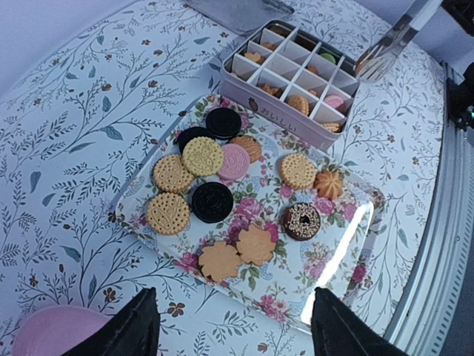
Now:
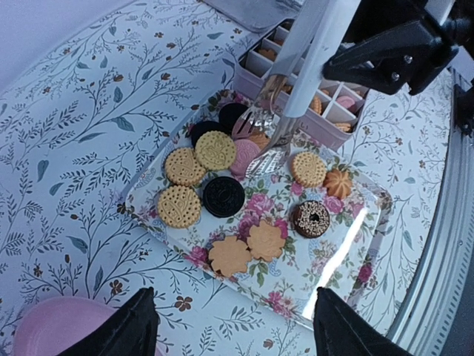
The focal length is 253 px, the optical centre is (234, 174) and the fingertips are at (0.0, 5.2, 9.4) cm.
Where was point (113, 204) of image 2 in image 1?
[104, 213]
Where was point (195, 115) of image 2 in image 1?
[183, 121]
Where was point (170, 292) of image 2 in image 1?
[163, 298]
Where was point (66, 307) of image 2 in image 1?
[62, 315]
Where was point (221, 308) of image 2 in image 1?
[213, 313]
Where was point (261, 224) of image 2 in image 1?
[251, 228]
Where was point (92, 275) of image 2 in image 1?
[86, 284]
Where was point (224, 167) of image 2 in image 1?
[212, 173]
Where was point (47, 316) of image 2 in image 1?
[44, 325]
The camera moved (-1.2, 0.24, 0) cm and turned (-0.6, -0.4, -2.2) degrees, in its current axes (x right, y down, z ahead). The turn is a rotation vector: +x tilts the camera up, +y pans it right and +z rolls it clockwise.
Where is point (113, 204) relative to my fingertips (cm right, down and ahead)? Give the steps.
In image 1: (104, 213)
Lens distortion: too large to triangulate
Depth ≈ 26.9 cm
Right of the camera ≈ -14.1 cm
Down from the camera ≈ 3.4 cm
Offset = (right, down, depth) - fingertips = (-14.1, 3.4, 26.9) - (0.0, 5.2, 9.4) = (-14.1, -1.8, 17.5) cm
Would closing now pinch that exact spot? no
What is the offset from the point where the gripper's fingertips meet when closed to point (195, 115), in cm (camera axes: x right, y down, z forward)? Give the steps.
In image 1: (183, 121)
Lens distortion: small
With the camera's turn undone = (183, 121) rotated by (0.6, 0.4, 2.2) degrees = (187, 116)
Shift in x = 187 - 195 = -8 px, too small to triangulate
Depth ≈ 31.0 cm
Right of the camera ≈ -4.9 cm
Down from the camera ≈ -7.5 cm
Offset = (right, down, depth) - fingertips = (-4.9, -7.5, 31.0) - (0.0, 5.2, 9.4) = (-4.9, -12.7, 21.6) cm
Would closing now pinch that exact spot? no
